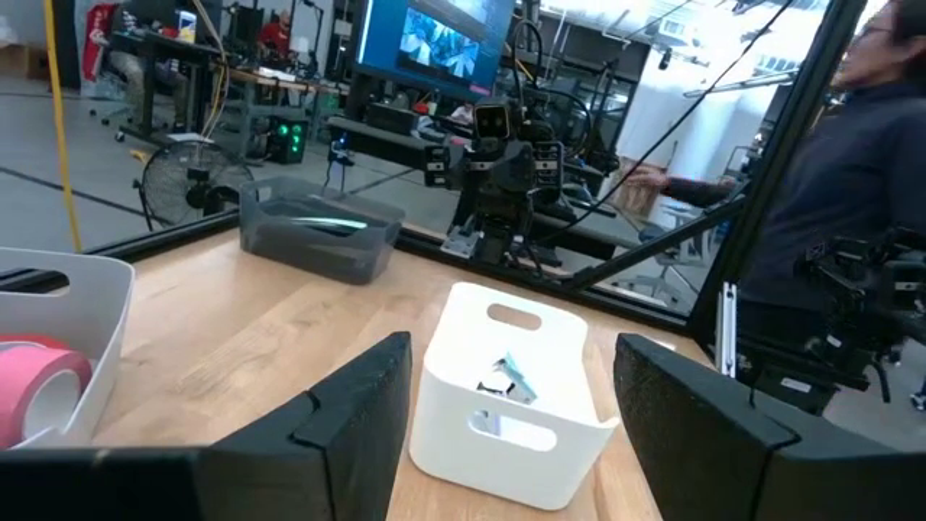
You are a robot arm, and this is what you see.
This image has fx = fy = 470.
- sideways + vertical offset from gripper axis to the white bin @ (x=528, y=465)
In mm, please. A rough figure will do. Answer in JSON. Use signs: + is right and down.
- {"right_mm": 31, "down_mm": 179}
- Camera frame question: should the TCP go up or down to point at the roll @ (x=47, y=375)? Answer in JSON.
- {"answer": "down"}
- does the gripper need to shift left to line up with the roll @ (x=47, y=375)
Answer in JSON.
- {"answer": true}
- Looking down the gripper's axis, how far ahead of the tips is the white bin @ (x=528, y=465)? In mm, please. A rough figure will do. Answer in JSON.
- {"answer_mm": 154}
